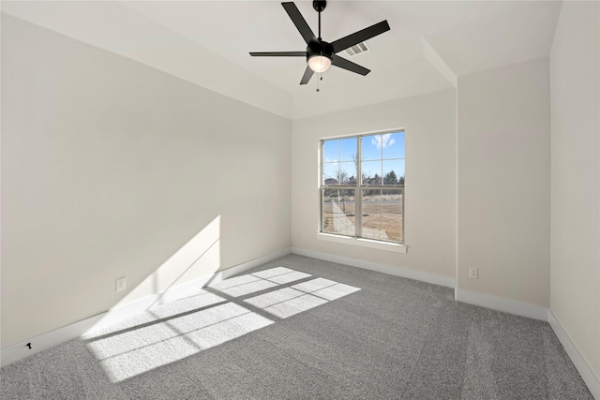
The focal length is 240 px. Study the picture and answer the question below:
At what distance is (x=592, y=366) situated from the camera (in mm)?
1563

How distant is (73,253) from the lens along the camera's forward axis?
7.04ft

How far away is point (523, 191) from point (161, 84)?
4.05 meters

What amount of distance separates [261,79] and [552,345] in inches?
181

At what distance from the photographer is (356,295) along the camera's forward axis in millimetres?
3014

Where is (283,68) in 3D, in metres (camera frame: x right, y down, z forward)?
(-0.24, -1.92, 3.55)

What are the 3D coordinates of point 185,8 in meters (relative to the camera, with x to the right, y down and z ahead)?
(-1.11, -1.85, 2.35)

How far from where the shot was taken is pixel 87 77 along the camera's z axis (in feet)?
7.22

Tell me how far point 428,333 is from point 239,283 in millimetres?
2338

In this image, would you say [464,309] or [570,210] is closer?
[570,210]

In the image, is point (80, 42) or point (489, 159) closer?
point (80, 42)

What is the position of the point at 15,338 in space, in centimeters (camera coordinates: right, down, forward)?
(-219, 107, 187)

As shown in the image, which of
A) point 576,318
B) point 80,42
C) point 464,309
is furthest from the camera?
point 464,309

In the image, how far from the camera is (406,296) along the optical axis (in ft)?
9.80

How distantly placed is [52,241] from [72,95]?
127cm

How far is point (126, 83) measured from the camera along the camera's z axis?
2447 millimetres

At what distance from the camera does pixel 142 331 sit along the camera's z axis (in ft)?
7.42

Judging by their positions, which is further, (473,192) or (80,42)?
(473,192)

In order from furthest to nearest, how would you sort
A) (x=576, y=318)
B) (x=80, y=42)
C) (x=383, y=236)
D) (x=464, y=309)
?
(x=383, y=236) → (x=464, y=309) → (x=80, y=42) → (x=576, y=318)

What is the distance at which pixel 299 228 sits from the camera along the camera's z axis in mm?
4754

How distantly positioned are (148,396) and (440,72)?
4293mm

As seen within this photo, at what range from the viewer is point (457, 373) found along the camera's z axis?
173cm

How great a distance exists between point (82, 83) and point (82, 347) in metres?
2.28
